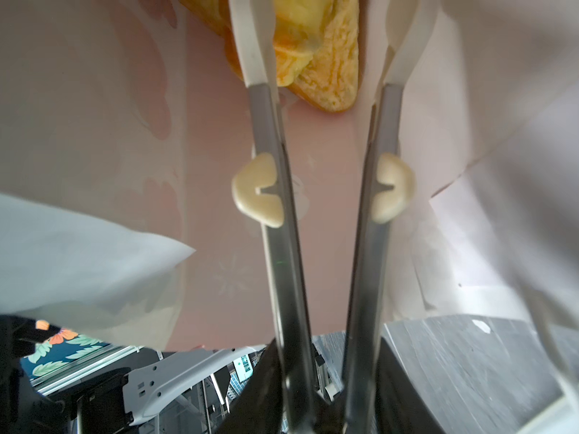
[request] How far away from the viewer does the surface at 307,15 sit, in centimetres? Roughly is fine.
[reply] Estimated at 12 cm.
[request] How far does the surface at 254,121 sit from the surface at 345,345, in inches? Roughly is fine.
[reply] It comes to 3 in.
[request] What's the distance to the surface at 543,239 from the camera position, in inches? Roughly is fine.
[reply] Somewhere near 4 in.
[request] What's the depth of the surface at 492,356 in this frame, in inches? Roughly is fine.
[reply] It's about 6 in away.
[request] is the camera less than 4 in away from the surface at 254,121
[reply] Yes.
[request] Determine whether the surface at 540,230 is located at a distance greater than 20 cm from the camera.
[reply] No.
